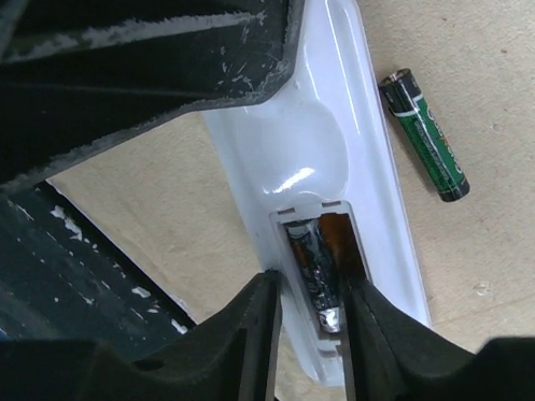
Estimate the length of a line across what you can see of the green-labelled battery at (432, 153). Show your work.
Physical size: about 4.3 cm
Edge pixels: (392, 75), (457, 199)
Apparent size = sqrt((457 - 392)^2 + (199 - 75)^2) = 140 px
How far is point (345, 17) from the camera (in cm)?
11.4
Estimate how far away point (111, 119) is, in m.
0.069
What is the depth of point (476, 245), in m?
0.160
